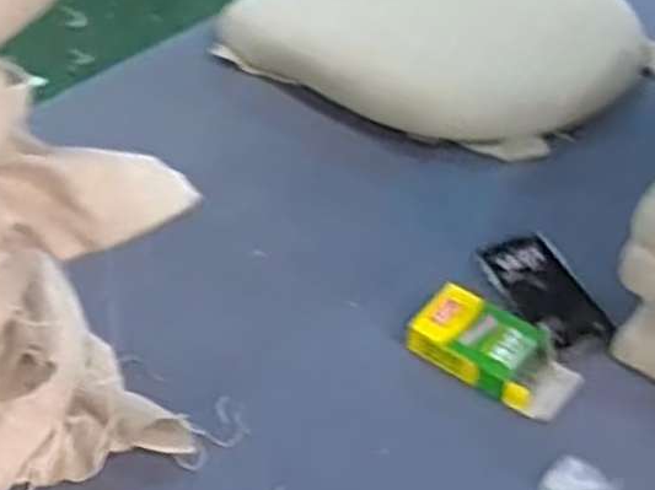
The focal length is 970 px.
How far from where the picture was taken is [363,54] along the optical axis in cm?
128.0

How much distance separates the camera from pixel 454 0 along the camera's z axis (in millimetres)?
1249

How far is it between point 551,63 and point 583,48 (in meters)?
0.046

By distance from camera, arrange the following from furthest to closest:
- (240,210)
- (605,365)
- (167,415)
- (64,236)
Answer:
(240,210) > (605,365) > (167,415) > (64,236)

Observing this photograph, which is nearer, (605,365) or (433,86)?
(605,365)

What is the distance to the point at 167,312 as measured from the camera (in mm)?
999

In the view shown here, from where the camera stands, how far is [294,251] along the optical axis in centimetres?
106.0

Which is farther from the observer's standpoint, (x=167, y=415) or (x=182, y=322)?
(x=182, y=322)

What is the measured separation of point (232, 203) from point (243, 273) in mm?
97

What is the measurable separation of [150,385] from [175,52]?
0.582 metres

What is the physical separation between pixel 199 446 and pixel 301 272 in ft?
0.780

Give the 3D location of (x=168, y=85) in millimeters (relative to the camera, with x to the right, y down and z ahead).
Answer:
(-207, -207, 1260)

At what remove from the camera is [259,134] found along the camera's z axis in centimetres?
118.9

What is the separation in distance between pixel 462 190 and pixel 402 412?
0.313 m

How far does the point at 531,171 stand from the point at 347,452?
0.448 meters

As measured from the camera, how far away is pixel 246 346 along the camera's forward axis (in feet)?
3.215

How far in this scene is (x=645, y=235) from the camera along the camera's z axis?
0.897m

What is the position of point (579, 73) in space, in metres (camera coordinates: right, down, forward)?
(0.299, -0.204, 1.213)

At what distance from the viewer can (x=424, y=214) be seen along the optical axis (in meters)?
1.093

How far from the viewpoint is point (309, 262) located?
1051 mm

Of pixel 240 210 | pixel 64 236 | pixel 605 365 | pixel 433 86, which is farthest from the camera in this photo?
pixel 433 86

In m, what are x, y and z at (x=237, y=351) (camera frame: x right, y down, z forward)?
(-0.091, 0.109, 0.978)

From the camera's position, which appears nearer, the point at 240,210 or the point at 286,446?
the point at 286,446
